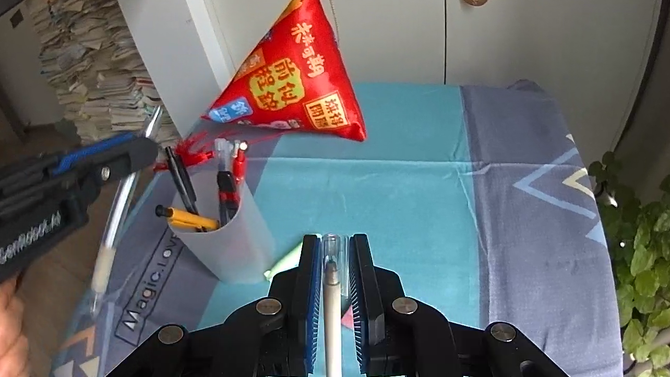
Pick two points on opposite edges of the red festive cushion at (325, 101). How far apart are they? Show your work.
True span ~ 17.6 cm
Endpoints: (255, 47), (365, 133)
Apparent span = sqrt((365 - 255)**2 + (133 - 47)**2) = 140 px
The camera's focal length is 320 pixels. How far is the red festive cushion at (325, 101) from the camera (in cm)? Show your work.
Distance = focal length * true span / apparent span = 320 * 17.6 / 140 = 40.2 cm
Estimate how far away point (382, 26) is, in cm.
63.1
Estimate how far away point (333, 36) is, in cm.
38.9
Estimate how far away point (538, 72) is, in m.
0.601
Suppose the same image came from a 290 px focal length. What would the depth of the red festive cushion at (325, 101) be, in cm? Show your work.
Distance = focal length * true span / apparent span = 290 * 17.6 / 140 = 36.5 cm
